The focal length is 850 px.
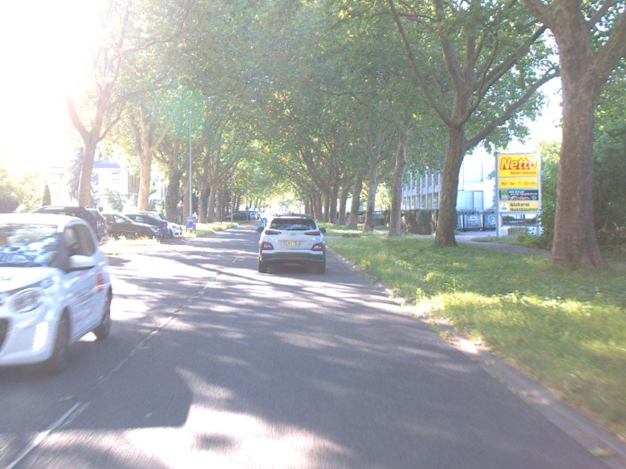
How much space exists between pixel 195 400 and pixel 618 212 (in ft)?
91.4

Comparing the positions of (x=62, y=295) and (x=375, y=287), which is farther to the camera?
(x=375, y=287)

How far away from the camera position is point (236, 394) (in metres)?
7.34

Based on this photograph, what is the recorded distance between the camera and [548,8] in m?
18.9

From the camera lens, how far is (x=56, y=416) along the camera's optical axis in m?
6.45

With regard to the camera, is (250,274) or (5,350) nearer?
(5,350)

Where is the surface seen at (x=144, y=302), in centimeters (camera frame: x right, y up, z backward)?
(-294, -114, -1483)

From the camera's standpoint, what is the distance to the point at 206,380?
793 centimetres

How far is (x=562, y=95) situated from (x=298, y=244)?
7.37 metres

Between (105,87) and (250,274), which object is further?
(105,87)

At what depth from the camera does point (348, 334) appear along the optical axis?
11143 mm

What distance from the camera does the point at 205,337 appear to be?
10652 millimetres

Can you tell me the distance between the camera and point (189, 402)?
701cm

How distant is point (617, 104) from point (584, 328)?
25.4 meters

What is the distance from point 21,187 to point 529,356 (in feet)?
155

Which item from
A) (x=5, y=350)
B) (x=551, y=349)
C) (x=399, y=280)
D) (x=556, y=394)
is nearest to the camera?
(x=556, y=394)

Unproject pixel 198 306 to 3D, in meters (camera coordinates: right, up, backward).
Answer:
(-1.91, -1.14, -14.21)

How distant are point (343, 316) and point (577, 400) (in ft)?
20.2

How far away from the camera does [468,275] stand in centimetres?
1826

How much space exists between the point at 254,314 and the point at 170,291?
14.9ft

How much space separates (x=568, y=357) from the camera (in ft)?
27.4

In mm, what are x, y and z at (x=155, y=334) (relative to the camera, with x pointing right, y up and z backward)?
(-1996, -1213, -10750)

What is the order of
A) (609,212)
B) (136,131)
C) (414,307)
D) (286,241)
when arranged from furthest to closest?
(136,131), (609,212), (286,241), (414,307)
